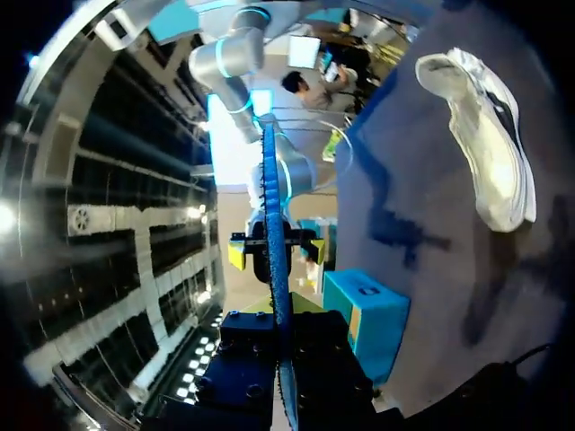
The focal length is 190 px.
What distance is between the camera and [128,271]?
3.084 m

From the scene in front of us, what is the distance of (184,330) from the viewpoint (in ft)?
15.576

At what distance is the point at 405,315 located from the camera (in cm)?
35.5

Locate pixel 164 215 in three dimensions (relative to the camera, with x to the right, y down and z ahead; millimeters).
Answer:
(-3273, -137, 4405)

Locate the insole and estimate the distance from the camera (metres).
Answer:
(274,260), 0.082 metres

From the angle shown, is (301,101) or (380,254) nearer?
(380,254)

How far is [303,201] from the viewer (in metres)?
2.420

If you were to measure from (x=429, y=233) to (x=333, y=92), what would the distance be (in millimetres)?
1685

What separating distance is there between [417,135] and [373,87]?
1806 mm

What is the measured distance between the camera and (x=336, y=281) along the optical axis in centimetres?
58.3

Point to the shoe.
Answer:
(485, 135)

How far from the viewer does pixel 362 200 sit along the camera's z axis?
69.2 cm

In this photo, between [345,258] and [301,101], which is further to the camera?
[301,101]

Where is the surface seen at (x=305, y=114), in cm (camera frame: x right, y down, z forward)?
(22.9, -120.1, 191.6)

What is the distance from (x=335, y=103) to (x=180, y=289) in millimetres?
5895

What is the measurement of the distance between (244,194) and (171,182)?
3.542m

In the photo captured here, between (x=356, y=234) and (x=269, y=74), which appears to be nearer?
(x=356, y=234)

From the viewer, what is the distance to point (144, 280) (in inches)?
138.09

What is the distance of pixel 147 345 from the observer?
3063 millimetres
